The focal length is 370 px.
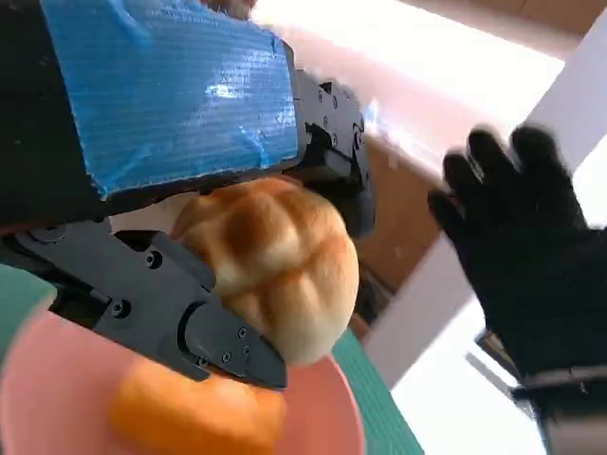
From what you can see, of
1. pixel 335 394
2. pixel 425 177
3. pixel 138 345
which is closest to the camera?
pixel 138 345

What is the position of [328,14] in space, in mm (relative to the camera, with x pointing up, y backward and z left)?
(1294, -2219, -158)

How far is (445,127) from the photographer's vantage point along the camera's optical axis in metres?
1.719

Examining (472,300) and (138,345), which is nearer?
(138,345)

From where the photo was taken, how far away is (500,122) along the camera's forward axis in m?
1.555

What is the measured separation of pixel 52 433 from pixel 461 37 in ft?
6.420

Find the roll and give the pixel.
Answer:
(269, 265)

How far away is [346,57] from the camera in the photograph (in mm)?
2128

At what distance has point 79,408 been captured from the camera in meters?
0.206

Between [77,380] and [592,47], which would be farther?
[592,47]

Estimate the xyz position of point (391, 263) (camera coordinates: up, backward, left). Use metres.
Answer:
(-0.152, -1.698, -0.405)

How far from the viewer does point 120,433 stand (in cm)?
21.8

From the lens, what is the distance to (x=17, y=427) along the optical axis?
0.505ft

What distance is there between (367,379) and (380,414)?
0.047 meters

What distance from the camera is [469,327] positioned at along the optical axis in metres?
0.889

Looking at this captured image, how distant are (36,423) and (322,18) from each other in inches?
98.80

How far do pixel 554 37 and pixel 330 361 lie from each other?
1.590 metres

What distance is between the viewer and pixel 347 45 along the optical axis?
6.976 feet
